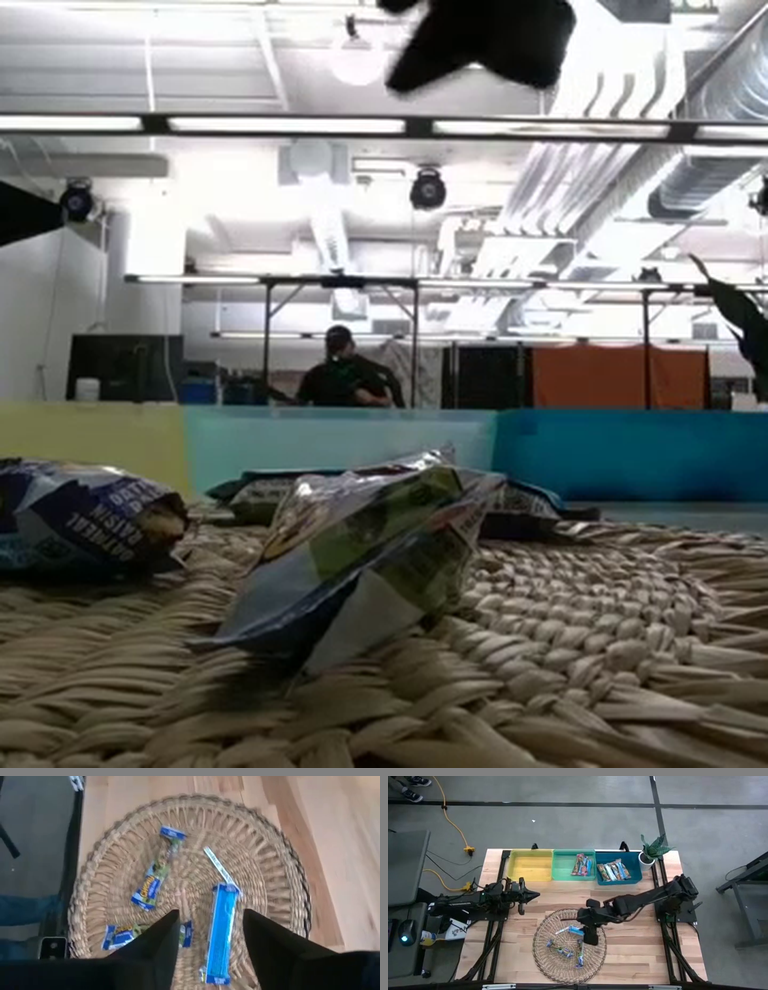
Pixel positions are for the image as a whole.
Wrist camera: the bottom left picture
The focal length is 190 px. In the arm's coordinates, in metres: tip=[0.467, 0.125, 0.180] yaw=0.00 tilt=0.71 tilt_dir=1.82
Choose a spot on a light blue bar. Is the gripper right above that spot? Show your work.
Light blue bar: pixel (221, 932)
Spot straight below the gripper: (226, 934)
Offset right in the picture ≈ -0.007 m
Offset up in the picture ≈ 0.004 m
Picture right, in the arm's axes = (cos(yaw), sin(yaw)) = (cos(0.00), sin(0.00)) = (1.000, 0.000)
Picture up, in the arm's axes = (-sin(yaw), cos(yaw)) = (0.000, 1.000)
Move = offset right × picture right + offset up × picture up = -0.007 × (1.000, 0.000) + 0.004 × (0.000, 1.000) = (-0.007, 0.004) m
Goal = tip + move = (0.467, 0.125) + (-0.007, 0.004) = (0.460, 0.129) m
Length of the move = √((-0.007)² + 0.004²) = 0.008 m
Lined up (within 0.02 m)? 0.008 < 0.02, so yes
